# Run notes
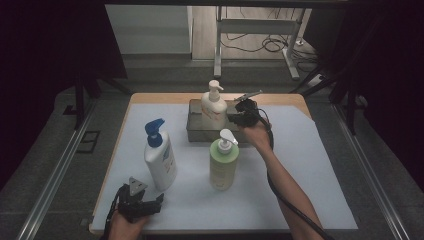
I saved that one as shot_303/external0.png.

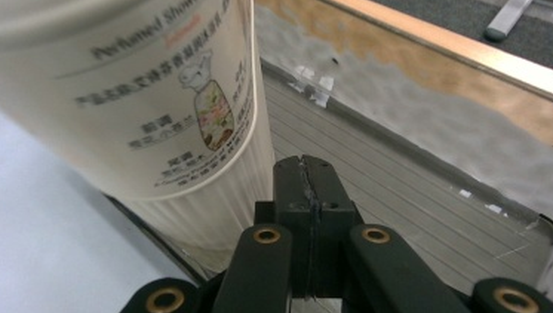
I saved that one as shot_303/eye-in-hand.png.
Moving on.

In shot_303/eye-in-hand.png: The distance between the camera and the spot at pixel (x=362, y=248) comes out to 68 millimetres.
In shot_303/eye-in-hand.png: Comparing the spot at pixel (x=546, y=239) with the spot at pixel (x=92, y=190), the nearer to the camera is the spot at pixel (x=546, y=239).
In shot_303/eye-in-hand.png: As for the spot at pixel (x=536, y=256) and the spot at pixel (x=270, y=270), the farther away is the spot at pixel (x=536, y=256).
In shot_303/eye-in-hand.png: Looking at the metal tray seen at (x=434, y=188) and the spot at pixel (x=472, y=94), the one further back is the metal tray seen at (x=434, y=188).
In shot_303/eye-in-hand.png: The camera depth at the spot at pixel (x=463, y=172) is 205 millimetres.
